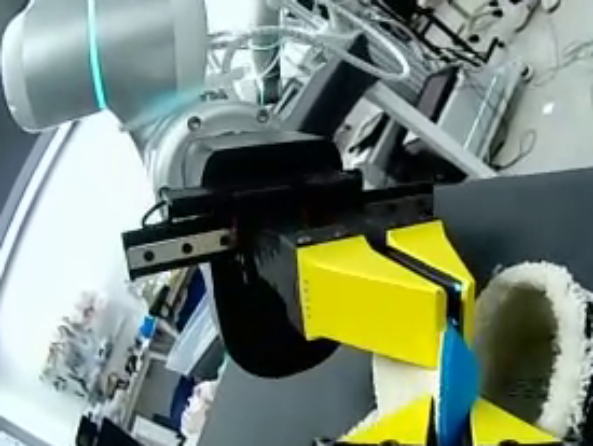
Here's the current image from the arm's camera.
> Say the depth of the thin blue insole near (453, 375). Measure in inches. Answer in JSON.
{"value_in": 3.7}
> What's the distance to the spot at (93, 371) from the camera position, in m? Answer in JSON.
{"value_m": 4.376}
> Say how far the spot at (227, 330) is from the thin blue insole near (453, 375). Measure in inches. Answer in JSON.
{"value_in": 5.1}
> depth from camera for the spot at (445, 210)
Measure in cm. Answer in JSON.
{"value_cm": 27.6}
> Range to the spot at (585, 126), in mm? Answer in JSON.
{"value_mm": 1276}
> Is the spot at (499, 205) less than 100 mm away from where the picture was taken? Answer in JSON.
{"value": false}
